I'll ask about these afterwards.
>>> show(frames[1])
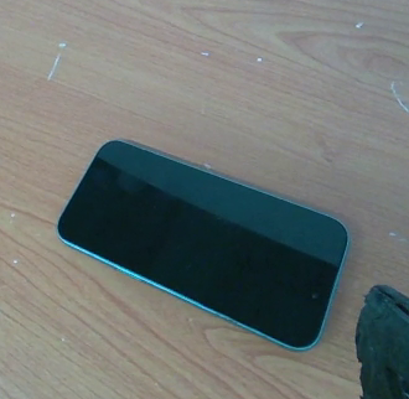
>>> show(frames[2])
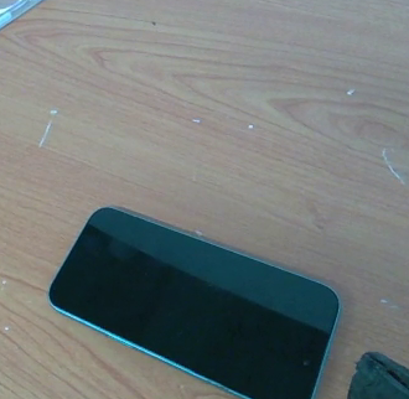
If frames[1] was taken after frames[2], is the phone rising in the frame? yes
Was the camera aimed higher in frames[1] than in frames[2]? no
